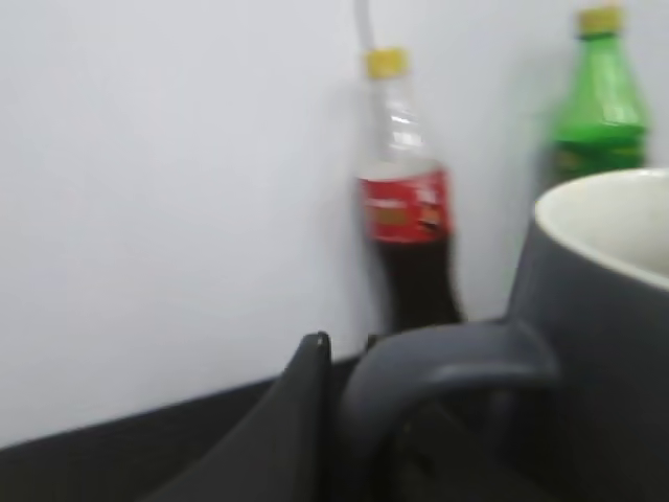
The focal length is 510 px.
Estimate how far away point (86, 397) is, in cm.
39.7
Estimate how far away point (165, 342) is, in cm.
39.7
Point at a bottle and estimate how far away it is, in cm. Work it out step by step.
Location: (405, 182)
Edges: (363, 194), (447, 182)
Size in pixels = sqrt((447 - 363)^2 + (194 - 182)^2) = 85 px
Real size: about 5.8 cm
Depth = focal length * real size / size in pixels = 510 * 5.8 / 85 = 34.8 cm
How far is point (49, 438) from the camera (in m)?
0.394
